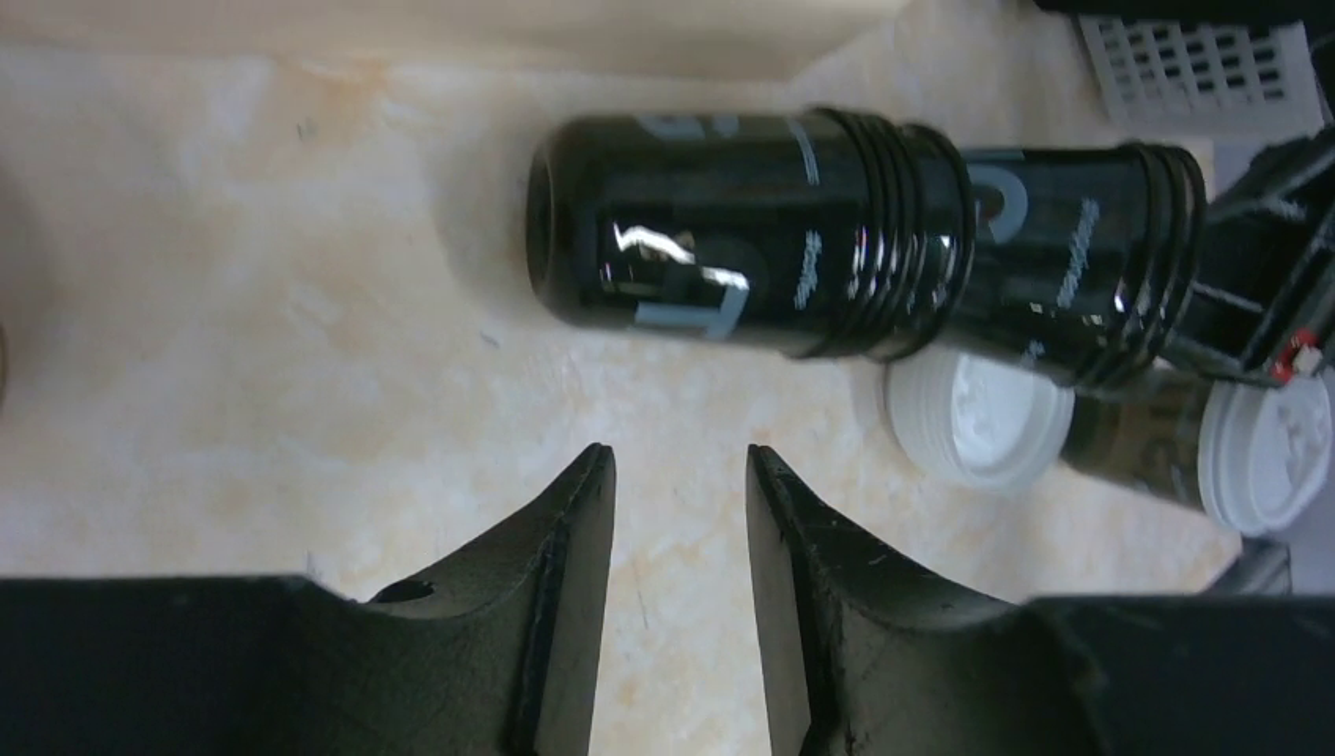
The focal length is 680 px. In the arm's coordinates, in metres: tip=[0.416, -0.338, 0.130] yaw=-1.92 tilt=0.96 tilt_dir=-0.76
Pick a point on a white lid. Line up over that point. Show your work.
White lid: at (979, 416)
Going straight down, the gripper lands at: (527, 426)
Error right in the image ≈ 0.208 m
Error up in the image ≈ -0.002 m
Image right, in the arm's axes = (cos(yaw), sin(yaw)) = (cos(-1.92), sin(-1.92)) = (-0.342, -0.940)
Image up, in the arm's axes = (-sin(yaw), cos(yaw)) = (0.940, -0.342)
Move = error right · image right + error up · image up = 0.208 · (-0.342, -0.940) + (-0.002) · (0.940, -0.342) = (-0.073, -0.195) m
Target = tip + move = (0.416, -0.338) + (-0.073, -0.195) = (0.343, -0.533) m
Length of the move = √((-0.073)² + (-0.195)²) = 0.208 m
Lined up already (within 0.02 m)? 0.208 ≥ 0.02, so no
